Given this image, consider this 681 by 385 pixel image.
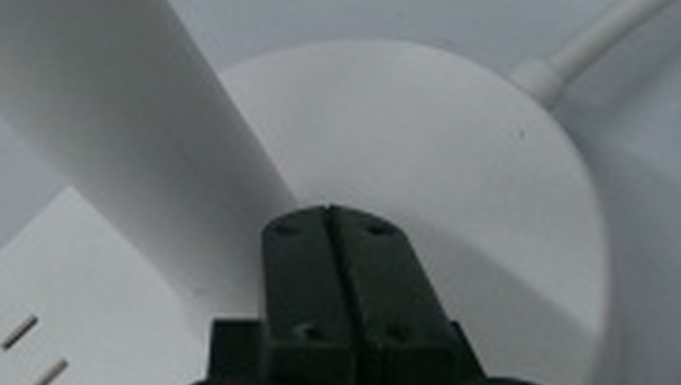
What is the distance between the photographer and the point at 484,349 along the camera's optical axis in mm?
112

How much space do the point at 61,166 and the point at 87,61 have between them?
17mm

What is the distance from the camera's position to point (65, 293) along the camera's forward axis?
5.51 inches

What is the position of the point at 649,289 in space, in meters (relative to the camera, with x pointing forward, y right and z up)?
(0.143, 0.051, -0.016)

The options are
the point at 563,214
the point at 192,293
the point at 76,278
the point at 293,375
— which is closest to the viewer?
the point at 293,375

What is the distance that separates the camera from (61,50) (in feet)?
0.250

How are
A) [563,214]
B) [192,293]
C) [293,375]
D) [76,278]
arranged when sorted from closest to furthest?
1. [293,375]
2. [192,293]
3. [563,214]
4. [76,278]

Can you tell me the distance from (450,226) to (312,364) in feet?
0.191

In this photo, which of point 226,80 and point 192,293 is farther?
point 226,80

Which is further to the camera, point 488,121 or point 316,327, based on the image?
point 488,121

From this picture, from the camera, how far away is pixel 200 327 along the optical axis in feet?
0.406

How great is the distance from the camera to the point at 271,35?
21.2cm

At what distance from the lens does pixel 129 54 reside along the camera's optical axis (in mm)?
81

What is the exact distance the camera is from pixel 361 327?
7.4 cm

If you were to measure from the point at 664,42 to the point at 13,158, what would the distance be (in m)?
0.161

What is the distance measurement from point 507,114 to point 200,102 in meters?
0.059

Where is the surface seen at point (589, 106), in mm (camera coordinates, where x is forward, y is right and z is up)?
(168, 48, 17)

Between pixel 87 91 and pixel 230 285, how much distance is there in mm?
29

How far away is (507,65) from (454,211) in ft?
0.214

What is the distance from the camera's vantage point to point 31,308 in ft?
0.462

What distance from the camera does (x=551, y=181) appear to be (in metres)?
0.124

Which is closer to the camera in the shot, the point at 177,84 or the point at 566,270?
the point at 177,84

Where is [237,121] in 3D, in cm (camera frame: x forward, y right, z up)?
(10.1, -1.3, 0.9)
